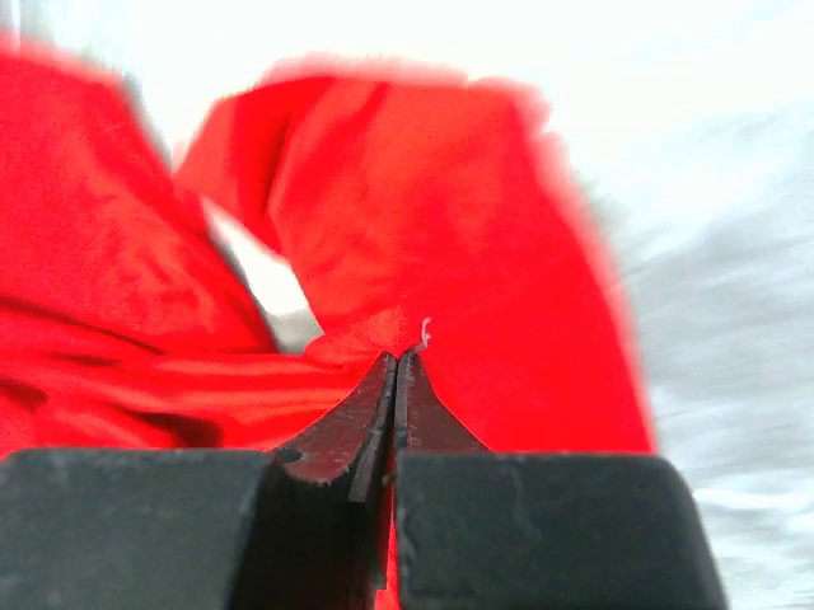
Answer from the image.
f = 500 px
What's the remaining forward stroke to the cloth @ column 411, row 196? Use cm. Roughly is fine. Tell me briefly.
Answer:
Still 9 centimetres.
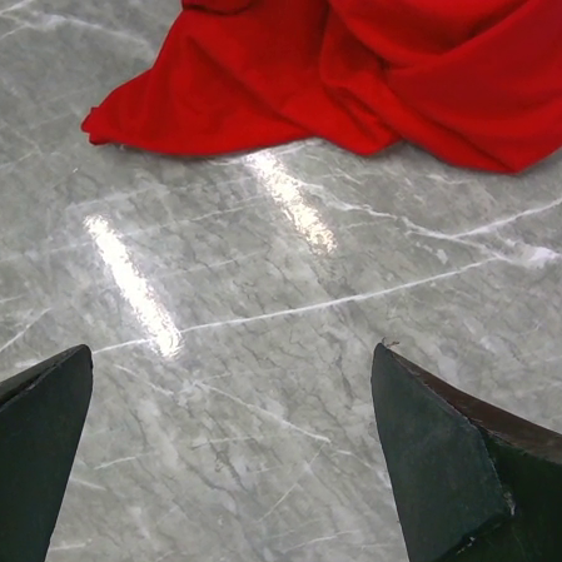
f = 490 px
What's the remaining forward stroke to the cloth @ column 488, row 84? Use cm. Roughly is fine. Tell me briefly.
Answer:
Still 17 centimetres.
